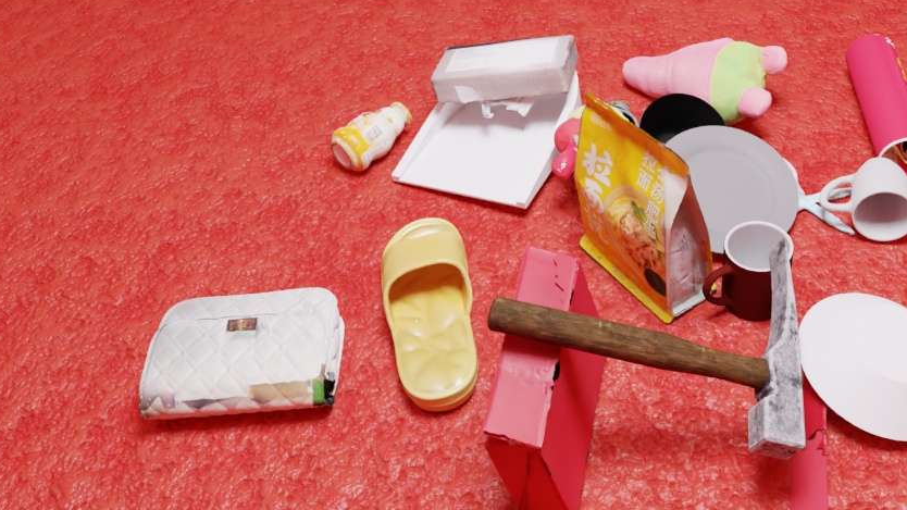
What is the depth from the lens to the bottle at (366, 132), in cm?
130.3
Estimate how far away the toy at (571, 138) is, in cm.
120.6
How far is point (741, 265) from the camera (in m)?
1.040
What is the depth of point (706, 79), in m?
1.286
